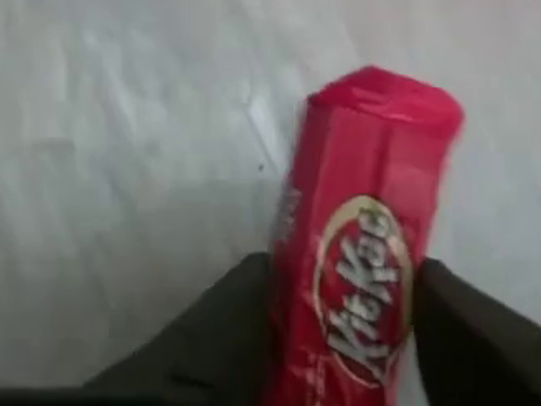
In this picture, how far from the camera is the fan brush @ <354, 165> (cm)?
This image doesn't seem to have a fan brush in it.
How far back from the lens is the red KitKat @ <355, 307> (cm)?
Approx. 8.8 centimetres
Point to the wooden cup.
I can't answer that: there isn't a wooden cup in the photo.
